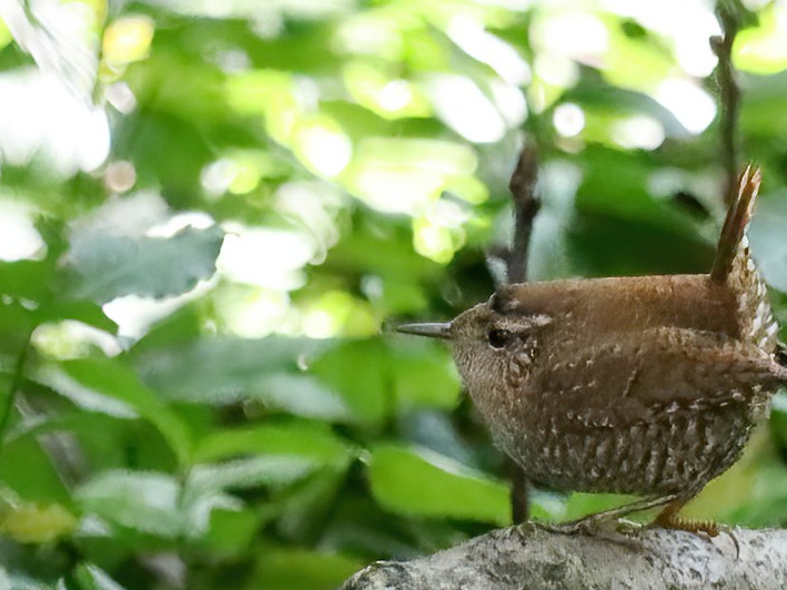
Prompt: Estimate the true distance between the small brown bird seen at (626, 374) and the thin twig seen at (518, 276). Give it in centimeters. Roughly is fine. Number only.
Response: 4

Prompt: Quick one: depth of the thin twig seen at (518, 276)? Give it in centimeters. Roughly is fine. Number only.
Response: 42

